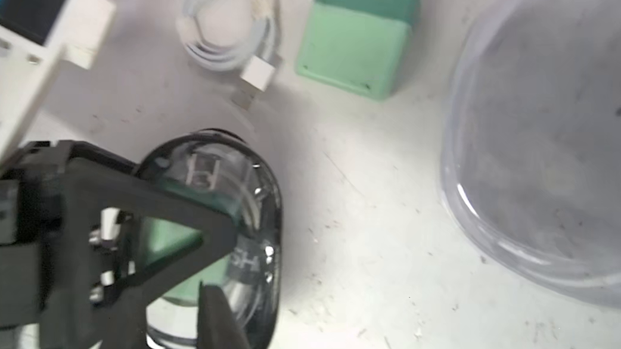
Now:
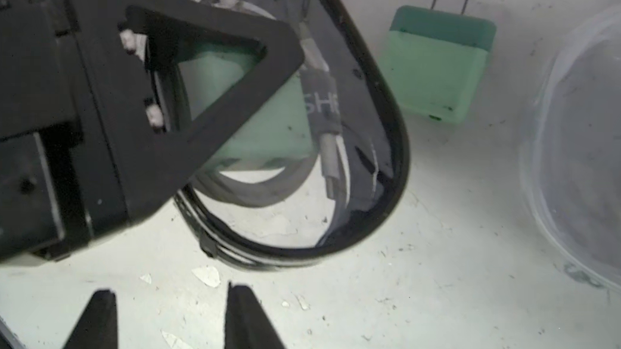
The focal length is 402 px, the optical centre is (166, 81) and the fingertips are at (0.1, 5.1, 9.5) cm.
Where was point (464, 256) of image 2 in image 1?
[386, 233]
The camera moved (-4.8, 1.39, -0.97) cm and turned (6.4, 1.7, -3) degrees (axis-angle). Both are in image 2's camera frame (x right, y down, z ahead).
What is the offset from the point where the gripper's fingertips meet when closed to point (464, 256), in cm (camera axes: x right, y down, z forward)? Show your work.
Match in image 1: (386, 233)
Lens distortion: small
With the camera's turn undone = (386, 233) rotated by (-6.4, -1.7, 3) degrees = (372, 296)
Parallax in x = 372 - 464 = -92 px
Pixels from centre = 372 - 166 = 206 px
Depth = (focal length * move right - pixels from centre * move ahead) / parallax = (402 * (-4.8) - 206 * (-0.97)) / (-92) = (-1929.6 - (-199.82)) / (-92) = -1729.78 / (-92) = 18.8 cm
Right of the camera: about 14.0 cm
Down from the camera: about 7.7 cm
Offset = (right, down, depth) - fingertips = (14.0, 7.7, 18.8) - (0.1, 5.1, 9.5) = (13.9, 2.6, 9.3) cm
Between the fingers? no
